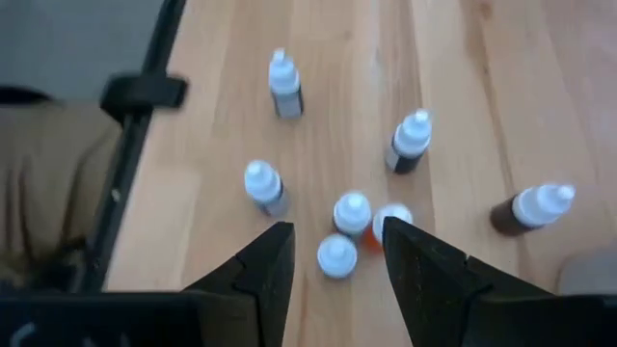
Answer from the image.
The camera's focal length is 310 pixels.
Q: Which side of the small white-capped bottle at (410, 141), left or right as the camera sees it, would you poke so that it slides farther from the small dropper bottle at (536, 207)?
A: right
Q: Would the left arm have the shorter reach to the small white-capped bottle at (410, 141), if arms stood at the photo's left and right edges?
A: no
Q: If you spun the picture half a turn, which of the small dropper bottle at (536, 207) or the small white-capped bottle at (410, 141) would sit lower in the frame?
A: the small white-capped bottle
